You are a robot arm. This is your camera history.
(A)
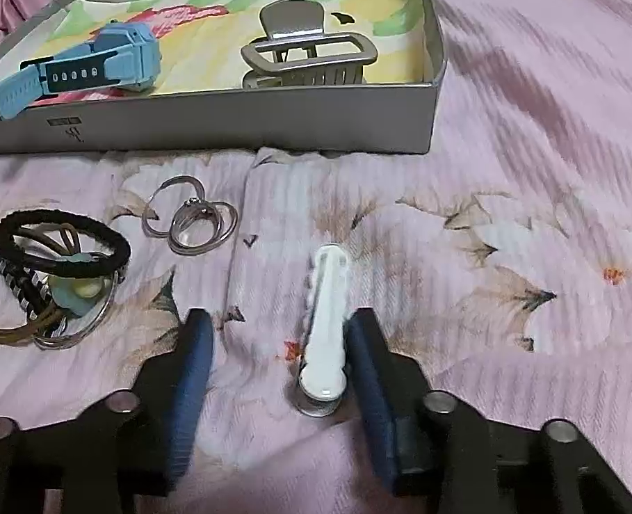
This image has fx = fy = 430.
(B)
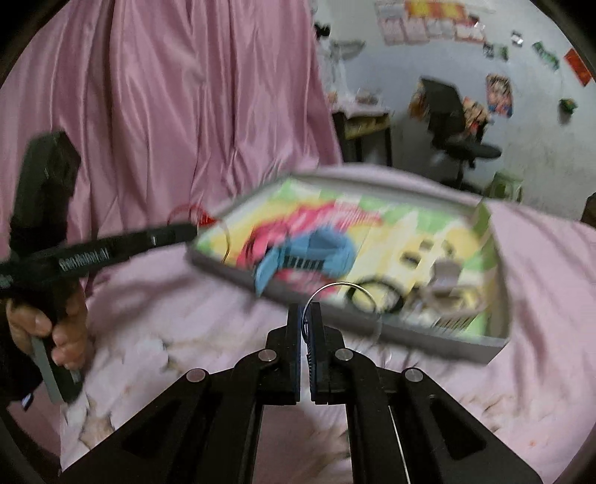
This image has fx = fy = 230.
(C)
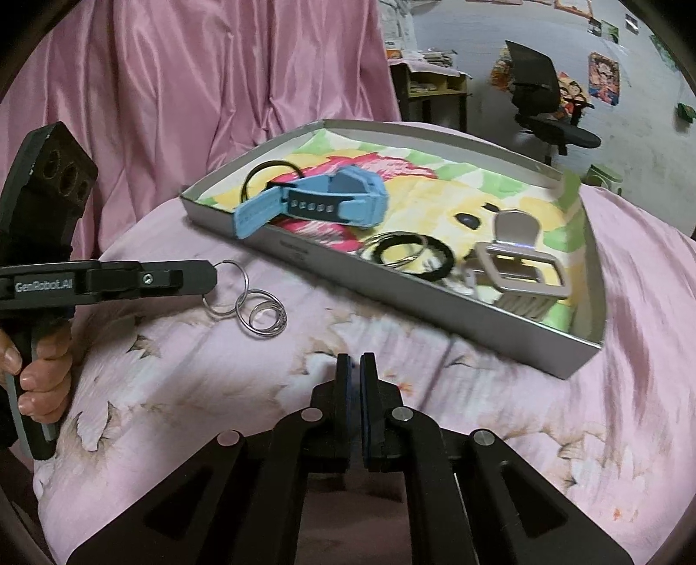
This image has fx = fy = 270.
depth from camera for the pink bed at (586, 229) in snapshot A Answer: 13.8 centimeters
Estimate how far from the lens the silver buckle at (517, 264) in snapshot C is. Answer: 13.8 centimeters
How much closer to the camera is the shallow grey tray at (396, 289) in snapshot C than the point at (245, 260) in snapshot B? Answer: 12.8 centimeters
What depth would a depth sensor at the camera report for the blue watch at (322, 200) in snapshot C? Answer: 16.1 centimeters
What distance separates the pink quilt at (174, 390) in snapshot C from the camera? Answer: 10.9 centimeters
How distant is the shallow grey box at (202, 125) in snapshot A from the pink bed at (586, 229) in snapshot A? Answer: 16.7 centimeters
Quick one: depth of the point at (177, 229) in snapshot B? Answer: 15.8 centimeters
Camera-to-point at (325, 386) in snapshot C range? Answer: 9.7 centimeters
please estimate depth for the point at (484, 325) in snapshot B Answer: 15.0 centimeters
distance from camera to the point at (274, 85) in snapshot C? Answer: 66.0 centimeters
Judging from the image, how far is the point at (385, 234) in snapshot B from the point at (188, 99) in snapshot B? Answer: 64.3 centimeters
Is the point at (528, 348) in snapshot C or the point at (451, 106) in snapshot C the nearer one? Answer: the point at (528, 348) in snapshot C
